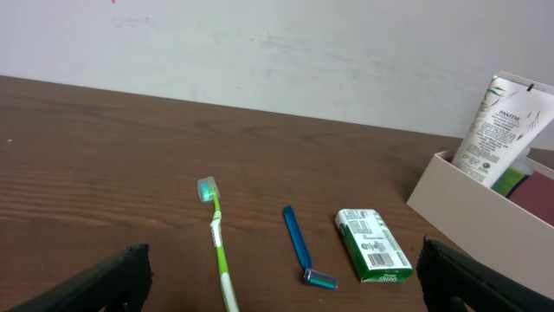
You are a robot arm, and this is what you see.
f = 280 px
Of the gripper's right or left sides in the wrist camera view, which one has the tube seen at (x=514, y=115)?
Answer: right
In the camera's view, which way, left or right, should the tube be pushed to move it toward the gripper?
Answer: left
